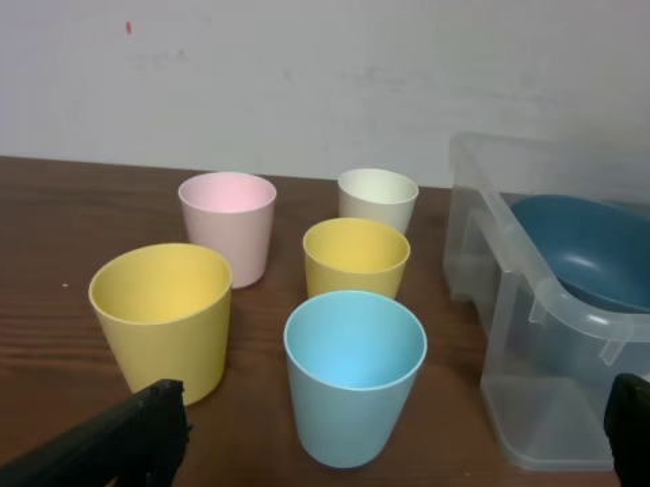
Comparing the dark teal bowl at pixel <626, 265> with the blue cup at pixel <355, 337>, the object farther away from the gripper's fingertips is the dark teal bowl.
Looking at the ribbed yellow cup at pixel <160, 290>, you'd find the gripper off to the right in this shot.
